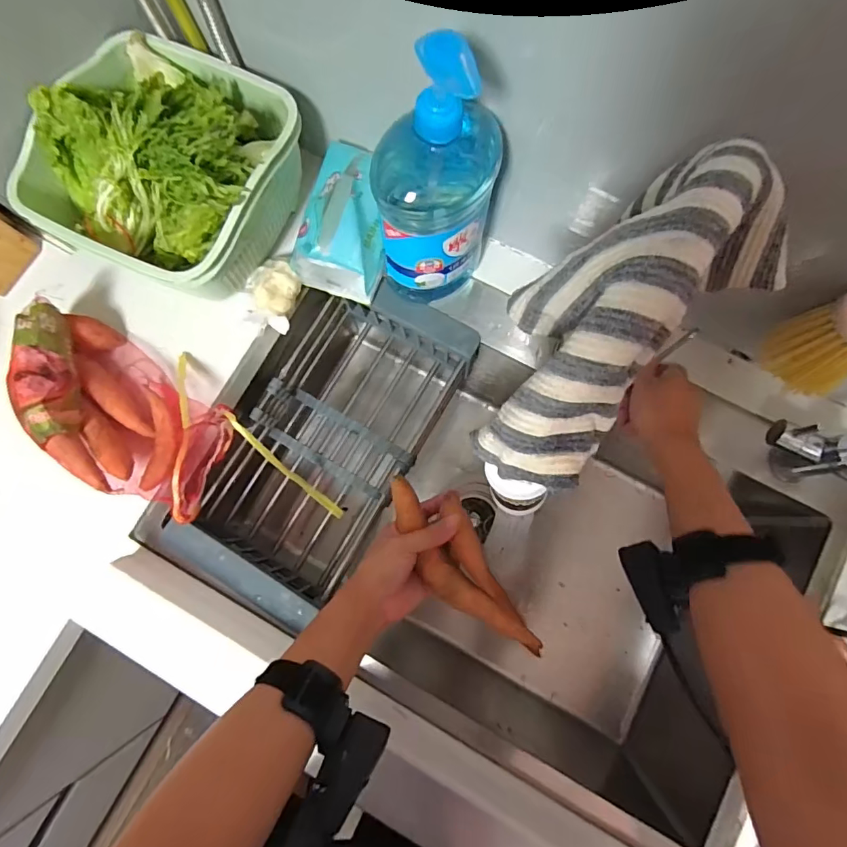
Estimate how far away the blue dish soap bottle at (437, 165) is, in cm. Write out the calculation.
Endpoints: (463, 36), (402, 293)
True size ≈ 24.0 cm
Size in the image = √((463 - 402)² + (293 - 36)²) = 264 px
Focal length ≈ 480 px
Distance = focal length × true size / size in the image = 480 × 24.0 / 264 = 43.6 cm
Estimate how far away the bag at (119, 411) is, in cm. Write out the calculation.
Endpoints: (15, 317), (223, 457)
True size ≈ 26.4 cm
Size in the image = √((223 - 15)² + (457 - 317)²) = 251 px
Distance = focal length × true size / size in the image = 480 × 26.4 / 251 = 50.5 cm
